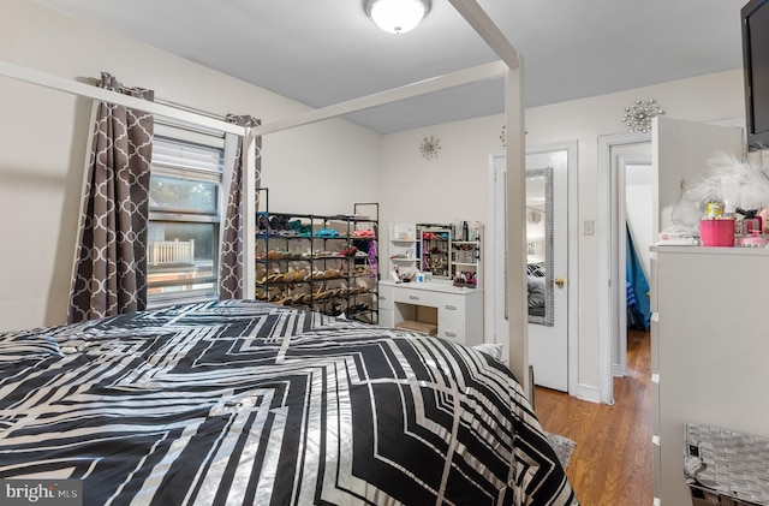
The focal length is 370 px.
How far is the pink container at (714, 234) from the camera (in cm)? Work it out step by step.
Edge pixels: (699, 232), (735, 232)
Real size ≈ 14.3 cm
Apparent size = 735 - 699 = 36 px
Distance = focal length · real size / apparent size = 370 · 14.3 / 36 = 147.0 cm
